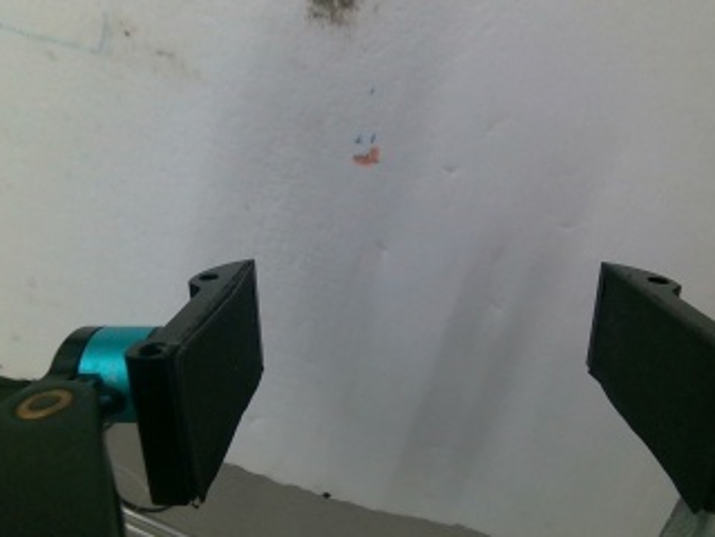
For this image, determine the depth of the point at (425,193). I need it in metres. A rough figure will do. 0.18
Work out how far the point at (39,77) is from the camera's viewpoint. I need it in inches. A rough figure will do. 8
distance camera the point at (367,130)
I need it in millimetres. 179
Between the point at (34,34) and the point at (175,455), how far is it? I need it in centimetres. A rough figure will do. 19
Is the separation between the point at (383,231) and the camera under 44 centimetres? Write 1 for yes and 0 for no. 1
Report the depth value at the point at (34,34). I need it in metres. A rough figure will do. 0.19
